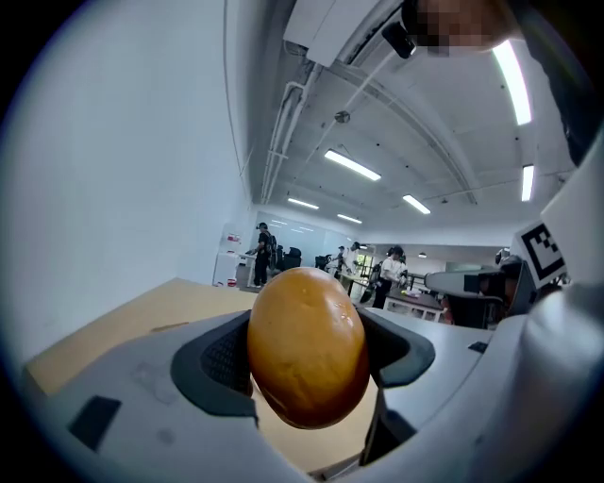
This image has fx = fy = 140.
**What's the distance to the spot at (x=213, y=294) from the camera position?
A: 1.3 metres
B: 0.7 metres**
B

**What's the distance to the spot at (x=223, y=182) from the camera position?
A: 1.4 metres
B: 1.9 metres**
A

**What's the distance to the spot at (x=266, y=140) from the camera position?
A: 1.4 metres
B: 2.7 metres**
B

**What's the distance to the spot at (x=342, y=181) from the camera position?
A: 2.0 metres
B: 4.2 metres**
B

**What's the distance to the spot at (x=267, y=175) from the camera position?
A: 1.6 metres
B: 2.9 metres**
B

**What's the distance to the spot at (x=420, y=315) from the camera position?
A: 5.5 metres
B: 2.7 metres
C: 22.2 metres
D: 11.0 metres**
B

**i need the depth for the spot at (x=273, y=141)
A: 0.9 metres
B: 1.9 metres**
B

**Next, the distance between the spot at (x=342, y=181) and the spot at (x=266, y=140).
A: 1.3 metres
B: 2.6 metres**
B

